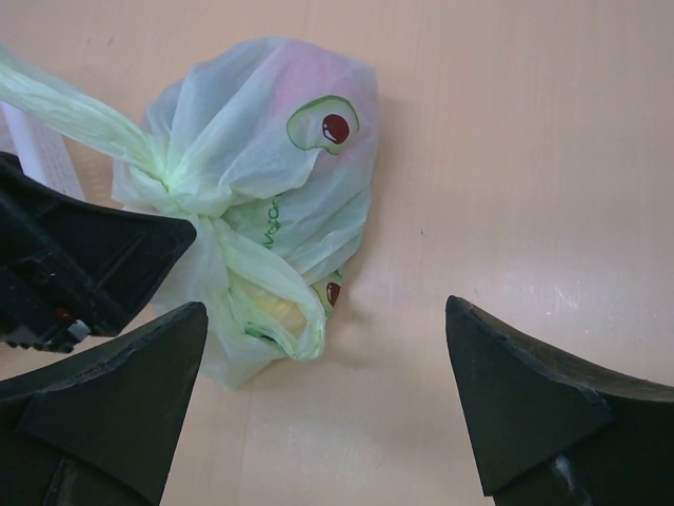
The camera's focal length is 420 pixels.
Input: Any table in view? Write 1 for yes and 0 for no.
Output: 1
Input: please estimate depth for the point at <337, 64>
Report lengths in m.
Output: 0.316 meters
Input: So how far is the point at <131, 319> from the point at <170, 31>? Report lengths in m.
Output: 0.419 meters
